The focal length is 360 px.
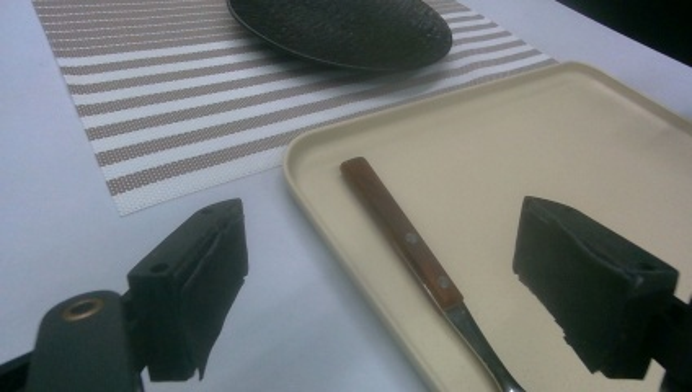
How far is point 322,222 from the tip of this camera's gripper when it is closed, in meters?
0.071

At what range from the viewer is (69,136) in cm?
19.9

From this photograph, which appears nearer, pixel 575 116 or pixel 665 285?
pixel 665 285

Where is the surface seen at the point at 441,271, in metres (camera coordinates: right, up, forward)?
(0.047, -0.037, 0.174)

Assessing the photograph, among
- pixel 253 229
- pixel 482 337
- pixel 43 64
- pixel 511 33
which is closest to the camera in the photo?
pixel 482 337

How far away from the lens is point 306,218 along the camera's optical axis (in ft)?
0.634

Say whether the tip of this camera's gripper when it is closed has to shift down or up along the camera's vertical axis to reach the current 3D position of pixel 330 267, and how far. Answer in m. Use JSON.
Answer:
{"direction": "down", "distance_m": 0.028}

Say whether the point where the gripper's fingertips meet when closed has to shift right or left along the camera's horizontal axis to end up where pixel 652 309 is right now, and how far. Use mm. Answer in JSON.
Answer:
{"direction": "right", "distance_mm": 46}

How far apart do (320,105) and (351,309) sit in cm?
15.6

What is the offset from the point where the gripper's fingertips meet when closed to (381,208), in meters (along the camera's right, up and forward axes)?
(0.009, 0.001, 0.080)

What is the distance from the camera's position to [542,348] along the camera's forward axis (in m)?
0.167

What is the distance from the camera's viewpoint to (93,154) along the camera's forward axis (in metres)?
0.195

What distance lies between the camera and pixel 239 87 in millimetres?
257

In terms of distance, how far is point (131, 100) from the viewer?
22.8 centimetres

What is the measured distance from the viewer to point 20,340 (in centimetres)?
13.2

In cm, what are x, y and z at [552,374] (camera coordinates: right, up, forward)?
(9.3, -8.1, 15.9)

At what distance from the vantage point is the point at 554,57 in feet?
1.342

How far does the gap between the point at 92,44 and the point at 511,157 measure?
321mm

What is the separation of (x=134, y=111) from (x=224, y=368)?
170mm

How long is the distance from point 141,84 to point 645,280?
0.913 feet

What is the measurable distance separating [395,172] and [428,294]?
83 millimetres

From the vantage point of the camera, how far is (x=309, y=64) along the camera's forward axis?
29.7 centimetres

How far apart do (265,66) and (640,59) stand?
1.592ft

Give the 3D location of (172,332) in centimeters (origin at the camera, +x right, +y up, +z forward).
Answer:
(-3.2, -2.5, 6.5)

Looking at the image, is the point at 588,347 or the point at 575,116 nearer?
the point at 588,347

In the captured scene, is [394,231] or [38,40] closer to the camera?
[394,231]

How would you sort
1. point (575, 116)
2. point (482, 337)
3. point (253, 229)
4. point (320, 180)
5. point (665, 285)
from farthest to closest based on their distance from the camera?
point (575, 116)
point (320, 180)
point (253, 229)
point (482, 337)
point (665, 285)
